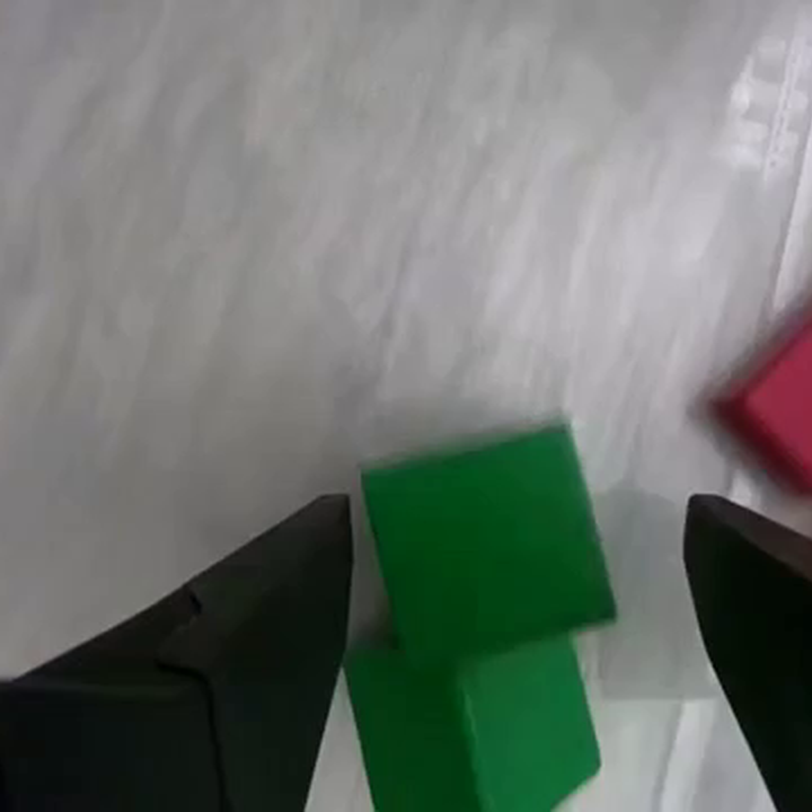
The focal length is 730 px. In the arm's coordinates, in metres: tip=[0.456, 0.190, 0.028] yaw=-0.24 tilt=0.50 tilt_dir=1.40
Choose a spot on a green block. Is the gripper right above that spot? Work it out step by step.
Green block: pixel (483, 542)
Going straight down, the gripper lands at: (509, 528)
Offset right in the picture ~ -0.004 m
Offset up in the picture ~ -0.002 m
Picture right, in the arm's axes = (cos(yaw), sin(yaw)) = (cos(-0.24), sin(-0.24)) = (0.971, -0.238)
Picture up, in the arm's axes = (-sin(yaw), cos(yaw)) = (0.238, 0.971)
Move = offset right * picture right + offset up * picture up = -0.004 * (0.971, -0.238) + (-0.002) * (0.238, 0.971) = (-0.004, -0.001) m
Goal = tip + move = (0.456, 0.190) + (-0.004, -0.001) = (0.452, 0.189) m
Distance to move = sqrt((-0.004)**2 + (-0.001)**2) = 0.004 m
Lined up (within 0.02 m)? 0.004 < 0.02, so yes
